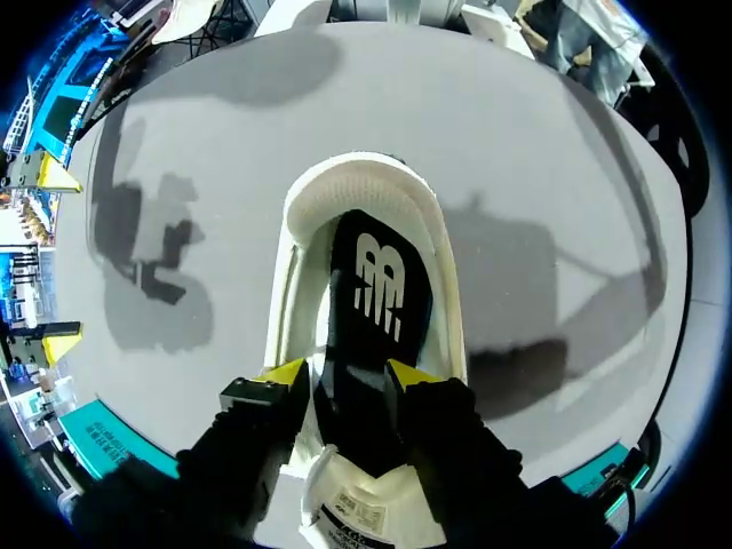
the bench at 549,170 camera range (centimeters)	16.5
the point at 204,287 distance to camera (centimeters)	19.2
the point at 267,161 z-depth (centimeters)	18.3
depth at the point at 520,189 (centimeters)	16.9
